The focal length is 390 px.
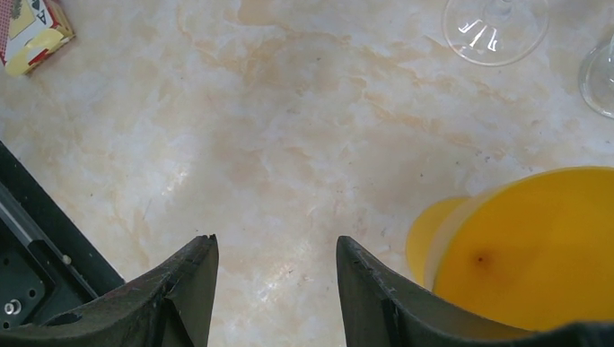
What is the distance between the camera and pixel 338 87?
300 mm

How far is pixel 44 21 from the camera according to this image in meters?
0.328

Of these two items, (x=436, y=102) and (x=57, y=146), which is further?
(x=57, y=146)

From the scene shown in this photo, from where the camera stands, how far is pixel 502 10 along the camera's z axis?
28.5cm

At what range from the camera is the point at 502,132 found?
27.8 centimetres

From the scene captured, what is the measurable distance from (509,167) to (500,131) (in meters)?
0.026

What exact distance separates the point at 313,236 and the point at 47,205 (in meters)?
0.251

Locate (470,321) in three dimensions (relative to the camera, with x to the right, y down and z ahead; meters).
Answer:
(0.031, 0.028, 0.073)

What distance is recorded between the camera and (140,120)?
0.327 m

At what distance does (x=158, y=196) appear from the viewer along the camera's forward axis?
0.318 metres

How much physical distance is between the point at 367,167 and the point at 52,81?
29.6cm

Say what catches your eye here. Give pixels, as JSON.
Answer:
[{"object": "yellow cup", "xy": [549, 247]}]

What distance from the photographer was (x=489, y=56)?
0.284 metres

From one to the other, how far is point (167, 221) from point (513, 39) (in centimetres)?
29.3

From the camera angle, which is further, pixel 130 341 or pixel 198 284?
pixel 198 284

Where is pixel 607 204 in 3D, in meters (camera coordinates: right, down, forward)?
(0.097, 0.010, 0.131)

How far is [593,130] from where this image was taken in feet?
0.880

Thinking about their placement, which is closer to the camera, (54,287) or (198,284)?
(198,284)
